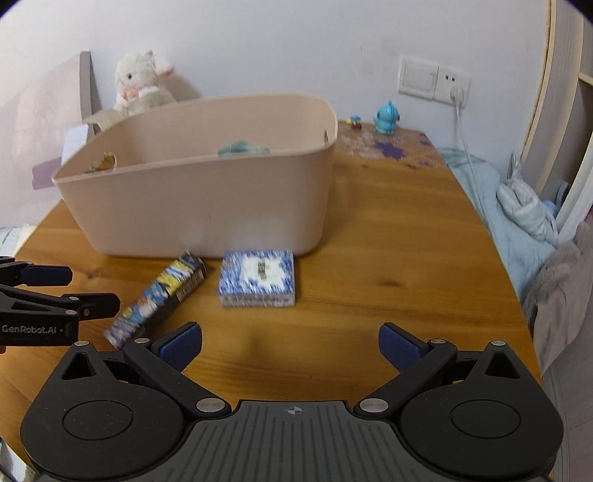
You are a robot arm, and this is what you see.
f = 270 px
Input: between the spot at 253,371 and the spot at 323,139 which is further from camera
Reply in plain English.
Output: Of the spot at 253,371 and the spot at 323,139, the one with the larger depth is the spot at 323,139.
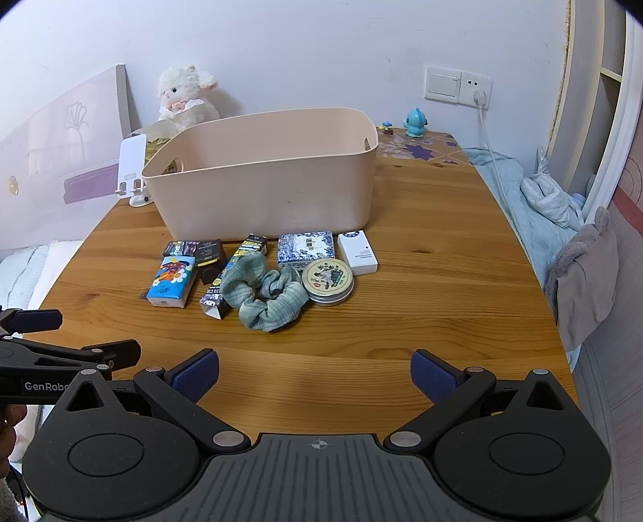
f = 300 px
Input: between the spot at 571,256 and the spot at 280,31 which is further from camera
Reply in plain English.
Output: Of the spot at 571,256 and the spot at 280,31, the one with the larger depth is the spot at 280,31.
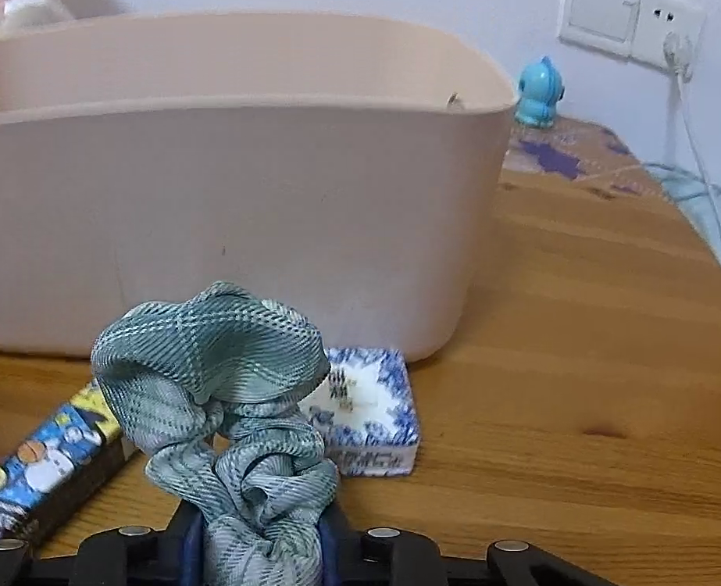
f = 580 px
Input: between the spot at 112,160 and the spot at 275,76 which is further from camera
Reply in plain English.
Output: Of the spot at 112,160 and the spot at 275,76, the one with the larger depth is the spot at 275,76.
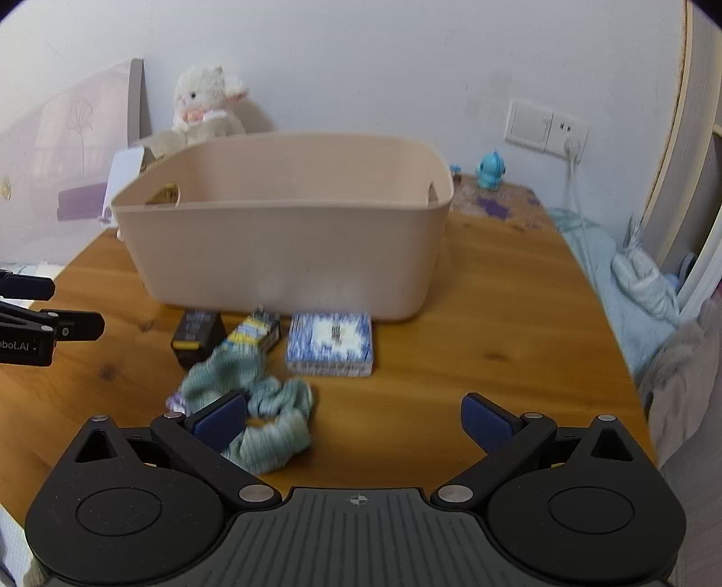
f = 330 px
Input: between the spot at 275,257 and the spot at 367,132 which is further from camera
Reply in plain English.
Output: Of the spot at 275,257 and the spot at 367,132, the one with the larger depth is the spot at 367,132.
